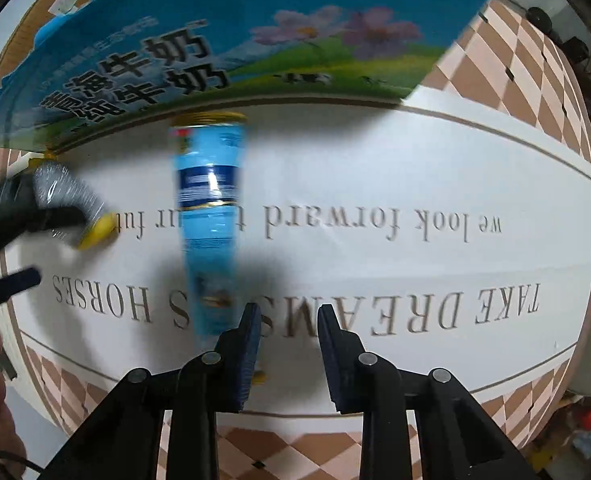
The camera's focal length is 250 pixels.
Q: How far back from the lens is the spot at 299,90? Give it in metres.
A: About 0.131 m from the camera.
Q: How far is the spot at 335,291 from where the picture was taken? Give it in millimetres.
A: I'd estimate 138 mm.
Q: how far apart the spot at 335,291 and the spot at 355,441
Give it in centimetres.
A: My estimate is 13.2 cm.
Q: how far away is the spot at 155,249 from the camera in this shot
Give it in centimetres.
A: Estimated at 13.9 cm.
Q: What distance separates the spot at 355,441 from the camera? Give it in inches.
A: That's 5.6 in.
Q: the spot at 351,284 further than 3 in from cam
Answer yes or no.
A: Yes
